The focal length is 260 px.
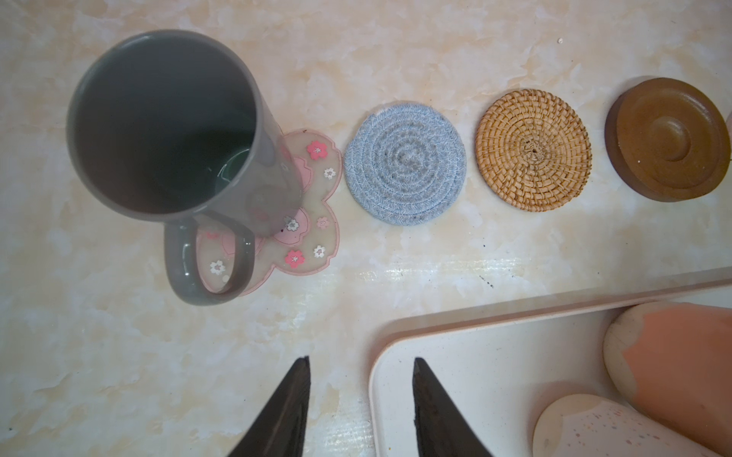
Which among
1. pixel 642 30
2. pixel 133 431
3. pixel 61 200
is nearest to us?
pixel 133 431

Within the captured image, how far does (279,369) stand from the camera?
0.206 m

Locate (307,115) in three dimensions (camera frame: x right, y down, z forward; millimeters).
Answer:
(-50, -93, 233)

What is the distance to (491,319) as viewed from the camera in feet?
0.714

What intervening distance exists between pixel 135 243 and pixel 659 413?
40.4cm

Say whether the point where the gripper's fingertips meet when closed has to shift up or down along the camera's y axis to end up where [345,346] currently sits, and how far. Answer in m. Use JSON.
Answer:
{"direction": "down", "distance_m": 0.044}

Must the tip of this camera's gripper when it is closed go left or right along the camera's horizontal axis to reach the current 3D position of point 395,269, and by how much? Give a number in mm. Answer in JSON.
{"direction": "right", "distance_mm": 29}

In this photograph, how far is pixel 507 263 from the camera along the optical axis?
224 mm

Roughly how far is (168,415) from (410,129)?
0.965 ft

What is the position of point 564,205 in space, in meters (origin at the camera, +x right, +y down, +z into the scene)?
(0.184, -0.016, 0.232)

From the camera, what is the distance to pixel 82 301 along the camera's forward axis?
8.12 inches

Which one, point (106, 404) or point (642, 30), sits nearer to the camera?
point (106, 404)

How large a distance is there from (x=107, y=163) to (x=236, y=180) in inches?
2.58

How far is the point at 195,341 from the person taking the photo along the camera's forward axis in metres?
0.206

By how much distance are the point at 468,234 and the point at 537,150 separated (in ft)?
0.317

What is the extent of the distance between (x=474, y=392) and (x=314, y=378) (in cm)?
13.0

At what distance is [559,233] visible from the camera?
0.750ft

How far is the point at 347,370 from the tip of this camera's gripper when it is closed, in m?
0.128

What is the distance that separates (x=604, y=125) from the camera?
0.244m

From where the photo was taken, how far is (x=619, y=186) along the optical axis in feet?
0.776

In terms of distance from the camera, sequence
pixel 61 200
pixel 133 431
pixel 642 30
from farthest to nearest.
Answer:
1. pixel 642 30
2. pixel 61 200
3. pixel 133 431

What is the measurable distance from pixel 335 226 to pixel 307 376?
5.53 inches

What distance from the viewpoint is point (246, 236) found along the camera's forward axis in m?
0.180

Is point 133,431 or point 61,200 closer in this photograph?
point 133,431

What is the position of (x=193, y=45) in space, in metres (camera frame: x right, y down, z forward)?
(-0.077, -0.076, 0.116)

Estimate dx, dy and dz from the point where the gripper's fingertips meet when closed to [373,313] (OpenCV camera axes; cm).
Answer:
(1.0, 1.9, 11.9)
